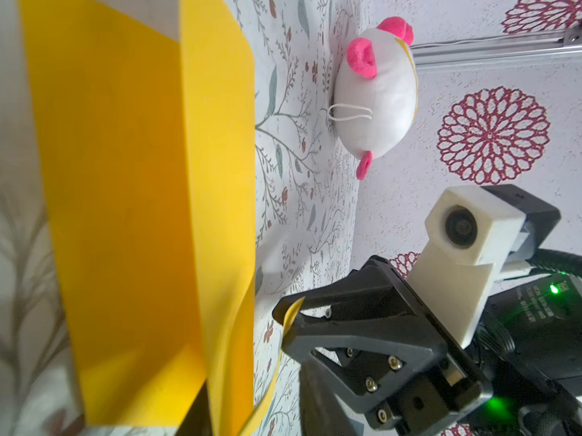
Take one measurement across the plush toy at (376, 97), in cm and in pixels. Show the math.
Actual size ≈ 8.3 cm
Opposite edges: (334, 86), (416, 108)
Apparent size = √((416 − 334)² + (108 − 86)²) = 85 px
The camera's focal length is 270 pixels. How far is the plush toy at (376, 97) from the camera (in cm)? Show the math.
Distance from the camera = focal length × actual size ÷ apparent size = 270 × 8.3 ÷ 85 = 26.4 cm
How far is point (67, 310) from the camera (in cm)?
6.6
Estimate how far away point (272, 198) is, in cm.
17.7
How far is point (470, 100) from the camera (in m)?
0.64
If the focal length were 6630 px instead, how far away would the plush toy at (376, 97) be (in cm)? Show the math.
Distance from the camera = focal length × actual size ÷ apparent size = 6630 × 8.3 ÷ 85 = 647.4 cm
